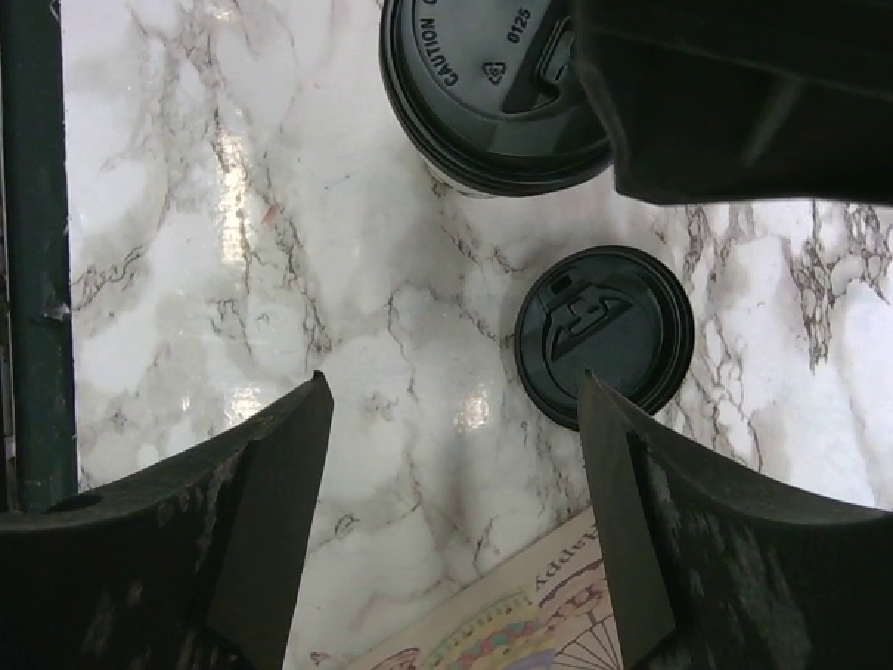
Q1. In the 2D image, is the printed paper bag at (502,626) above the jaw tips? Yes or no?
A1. no

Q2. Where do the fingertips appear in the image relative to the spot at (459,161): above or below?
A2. below

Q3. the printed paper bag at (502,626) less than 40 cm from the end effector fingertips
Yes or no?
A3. yes

